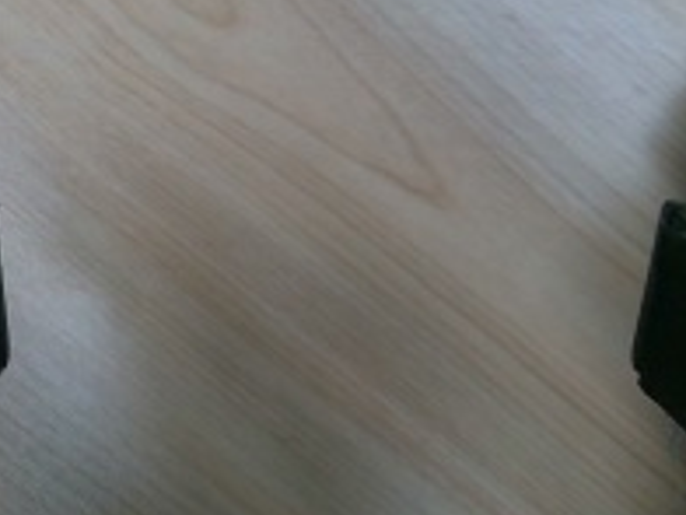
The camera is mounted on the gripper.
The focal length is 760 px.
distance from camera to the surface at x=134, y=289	13.6cm.
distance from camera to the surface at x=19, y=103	13.0cm.
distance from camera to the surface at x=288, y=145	13.6cm.
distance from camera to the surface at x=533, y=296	14.5cm.
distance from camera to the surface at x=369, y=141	13.8cm.
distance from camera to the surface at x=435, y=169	14.0cm.
